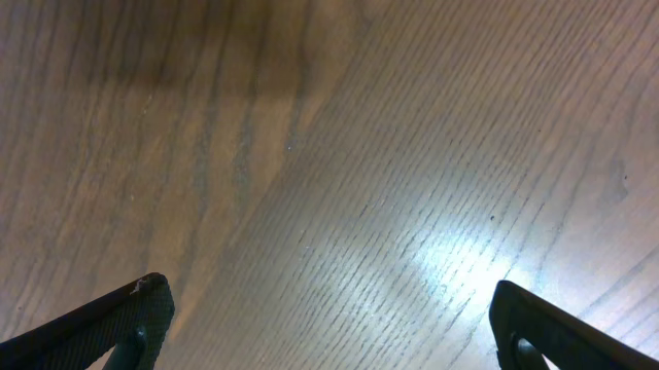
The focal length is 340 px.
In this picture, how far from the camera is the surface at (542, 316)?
approximately 7.2 centimeters
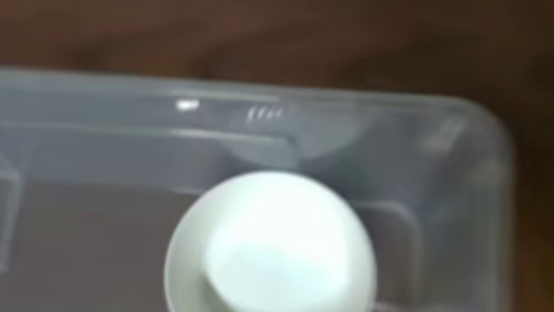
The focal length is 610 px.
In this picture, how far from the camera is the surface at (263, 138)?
approximately 33.2 centimeters
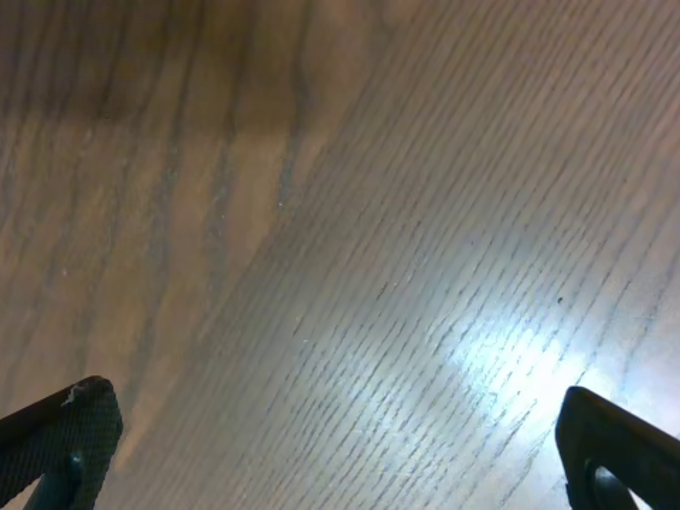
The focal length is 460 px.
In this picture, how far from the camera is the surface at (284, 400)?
approximately 20.1 centimeters
